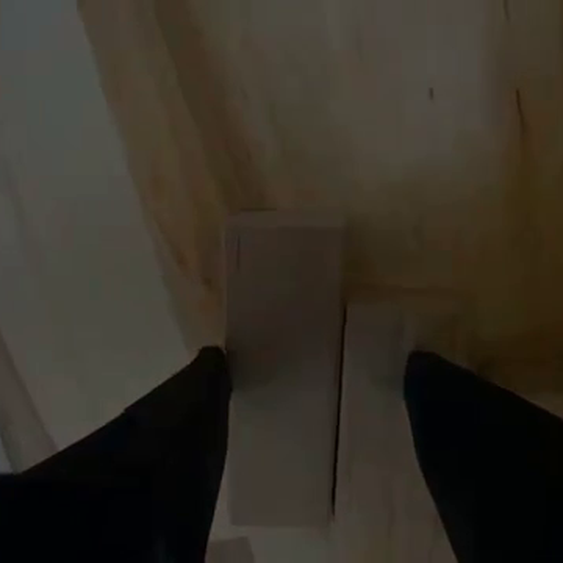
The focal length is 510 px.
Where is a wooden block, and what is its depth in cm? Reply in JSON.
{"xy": [285, 244], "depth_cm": 9.8}
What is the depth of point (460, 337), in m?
0.109
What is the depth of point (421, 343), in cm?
10.4
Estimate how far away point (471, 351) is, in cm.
11.3
